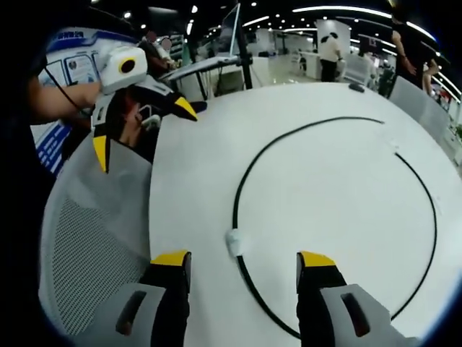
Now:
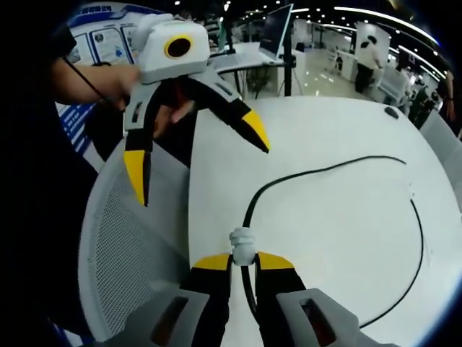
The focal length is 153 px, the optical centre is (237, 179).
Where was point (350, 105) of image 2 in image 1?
[312, 88]
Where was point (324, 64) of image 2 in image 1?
[289, 68]
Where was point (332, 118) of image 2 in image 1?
[294, 99]
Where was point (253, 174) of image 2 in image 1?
[215, 157]
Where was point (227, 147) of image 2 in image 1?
[188, 140]
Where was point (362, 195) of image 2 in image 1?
[342, 156]
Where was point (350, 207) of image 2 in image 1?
[331, 169]
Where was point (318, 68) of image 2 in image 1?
[283, 72]
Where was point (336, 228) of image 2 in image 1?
[320, 192]
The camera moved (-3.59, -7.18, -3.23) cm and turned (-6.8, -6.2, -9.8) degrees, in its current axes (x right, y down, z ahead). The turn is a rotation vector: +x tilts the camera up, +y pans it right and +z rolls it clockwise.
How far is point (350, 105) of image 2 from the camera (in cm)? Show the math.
In image 1: (312, 88)
Lens distortion: too large to triangulate
Depth by eye ≈ 46.1 cm
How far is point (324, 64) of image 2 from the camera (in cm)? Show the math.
In image 1: (289, 68)
Lens distortion: too large to triangulate
Depth by eye ≈ 322.7 cm
